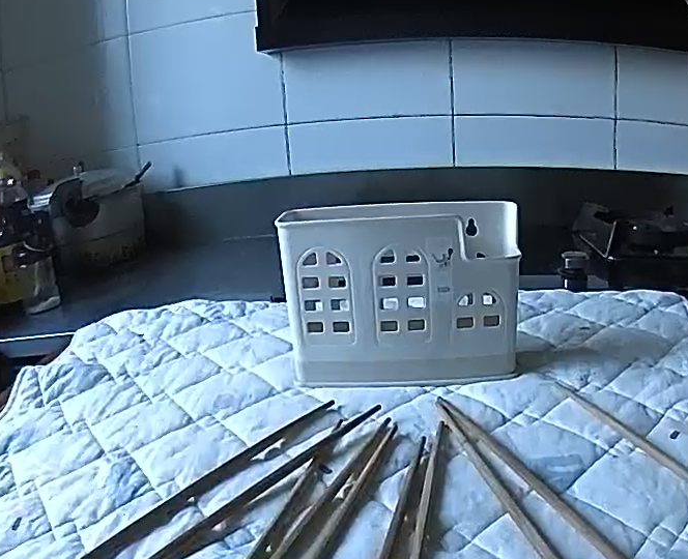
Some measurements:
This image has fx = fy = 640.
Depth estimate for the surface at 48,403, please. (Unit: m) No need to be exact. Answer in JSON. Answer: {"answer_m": 0.57}
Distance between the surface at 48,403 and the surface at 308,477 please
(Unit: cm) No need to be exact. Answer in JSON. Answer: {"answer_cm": 32}
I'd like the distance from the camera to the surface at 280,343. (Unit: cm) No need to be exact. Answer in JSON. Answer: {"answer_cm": 65}
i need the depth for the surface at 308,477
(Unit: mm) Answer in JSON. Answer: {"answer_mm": 398}
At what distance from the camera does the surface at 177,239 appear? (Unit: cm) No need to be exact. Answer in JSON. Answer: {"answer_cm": 134}
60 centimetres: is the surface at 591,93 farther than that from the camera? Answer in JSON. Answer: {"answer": true}
